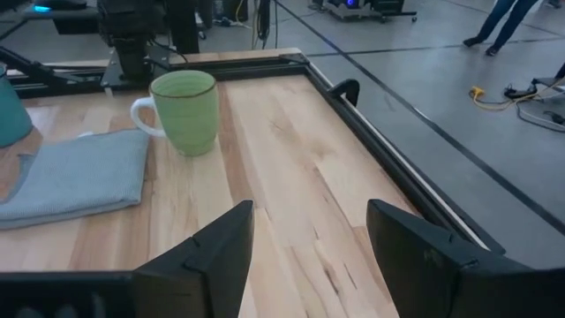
Scanning the image from left to right, would you reach the light green mug after or before the gripper? -> before
If the light green mug gets towed away from the middle of the image, which side goes last, right or left? -> right
If a spotlight crossed the photo starting at the right edge, would it light the handle after or before lighting the centre? -> after
